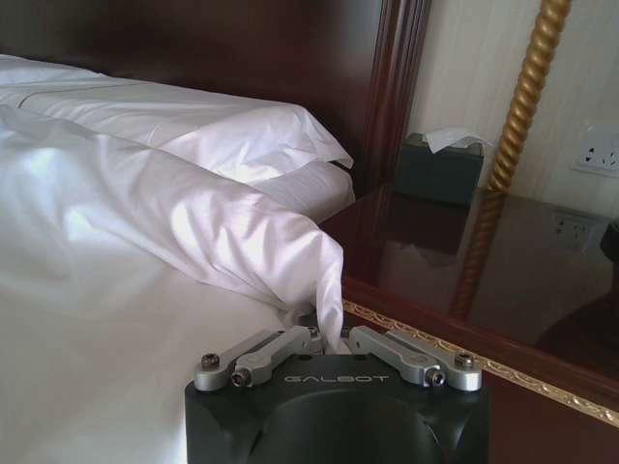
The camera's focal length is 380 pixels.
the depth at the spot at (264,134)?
68.0 cm
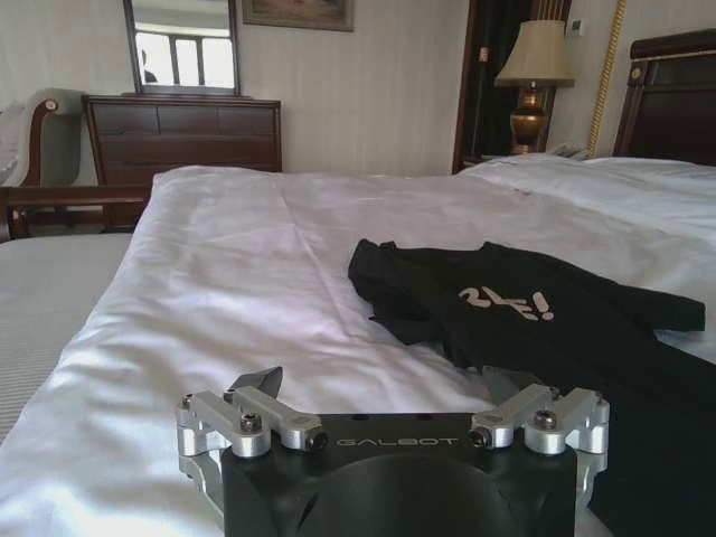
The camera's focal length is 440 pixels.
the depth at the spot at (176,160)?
283.3 cm
